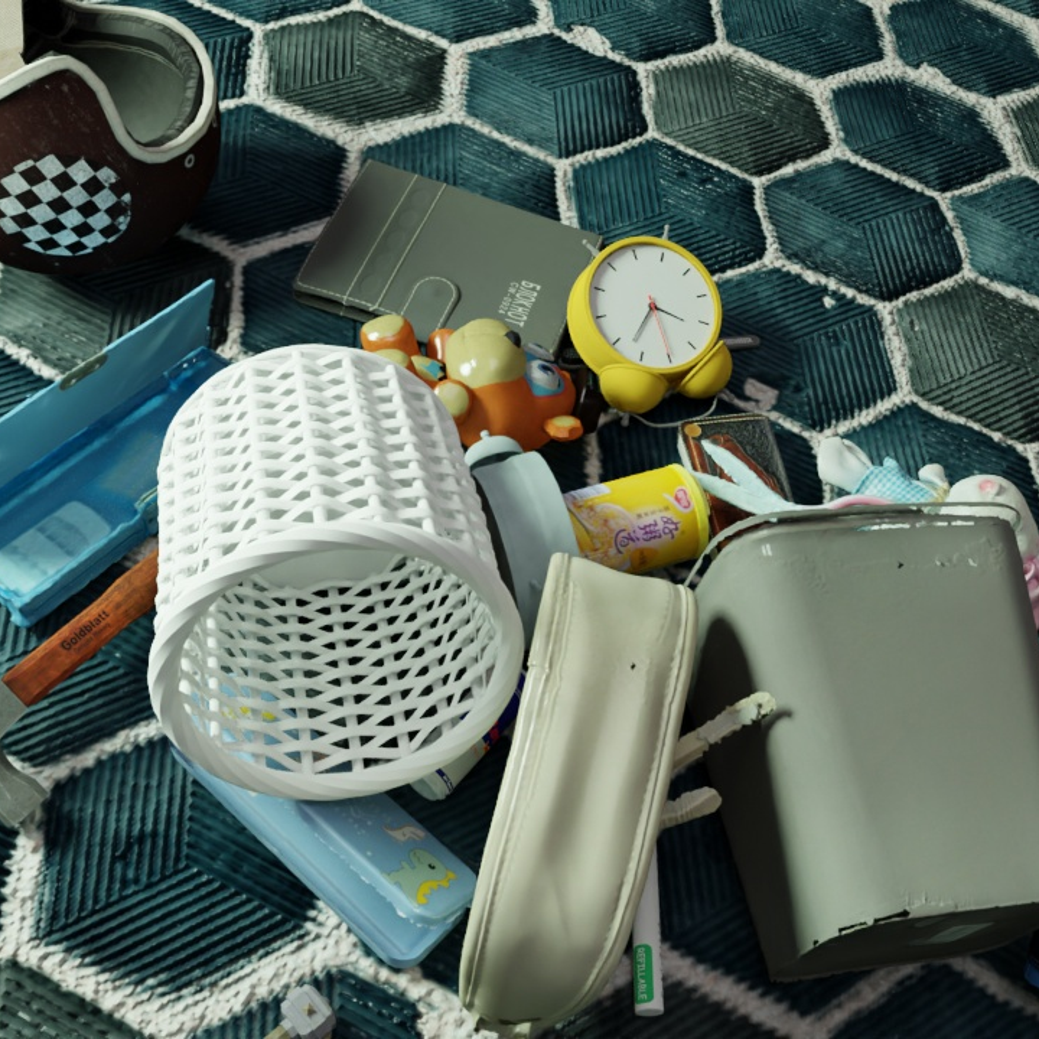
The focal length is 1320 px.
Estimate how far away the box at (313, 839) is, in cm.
75.8
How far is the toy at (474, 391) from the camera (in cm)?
92.9
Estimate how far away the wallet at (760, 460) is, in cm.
96.1
